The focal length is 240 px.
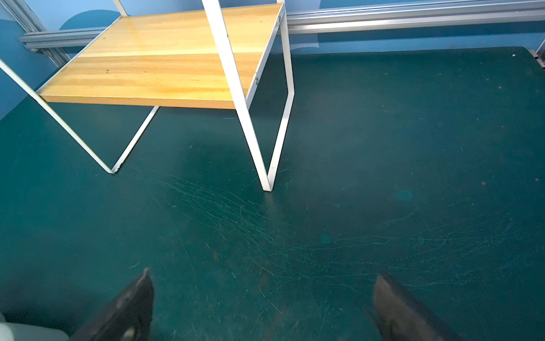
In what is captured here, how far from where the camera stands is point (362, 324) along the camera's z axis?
269mm

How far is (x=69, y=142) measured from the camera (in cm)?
48.5

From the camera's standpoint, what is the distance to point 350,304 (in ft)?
0.916

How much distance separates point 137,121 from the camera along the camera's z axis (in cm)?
49.8

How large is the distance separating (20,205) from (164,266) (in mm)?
321

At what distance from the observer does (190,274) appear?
1.030 feet

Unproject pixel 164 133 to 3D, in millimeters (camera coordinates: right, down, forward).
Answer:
(-217, -70, 466)

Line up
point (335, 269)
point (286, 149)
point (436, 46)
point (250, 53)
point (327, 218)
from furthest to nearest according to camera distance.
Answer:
1. point (436, 46)
2. point (286, 149)
3. point (327, 218)
4. point (335, 269)
5. point (250, 53)

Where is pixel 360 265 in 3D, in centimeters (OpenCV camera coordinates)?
(10.2, 10.3, 29.9)

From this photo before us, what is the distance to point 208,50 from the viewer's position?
30.0cm

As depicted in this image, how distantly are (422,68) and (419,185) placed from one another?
257 mm

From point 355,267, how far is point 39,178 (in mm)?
569

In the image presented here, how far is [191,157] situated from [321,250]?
25.9cm

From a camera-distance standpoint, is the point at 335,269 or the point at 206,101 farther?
the point at 335,269

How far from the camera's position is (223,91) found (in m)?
0.250

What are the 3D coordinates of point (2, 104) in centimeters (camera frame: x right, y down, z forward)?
(-71.2, -16.1, 58.2)

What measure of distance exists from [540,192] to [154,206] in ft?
1.713

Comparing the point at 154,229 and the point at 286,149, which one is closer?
the point at 154,229

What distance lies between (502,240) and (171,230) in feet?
1.356

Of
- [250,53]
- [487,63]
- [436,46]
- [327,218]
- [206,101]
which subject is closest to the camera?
[206,101]

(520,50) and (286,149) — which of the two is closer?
(286,149)

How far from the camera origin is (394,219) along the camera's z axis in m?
0.325

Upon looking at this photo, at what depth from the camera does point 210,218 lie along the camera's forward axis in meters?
0.354
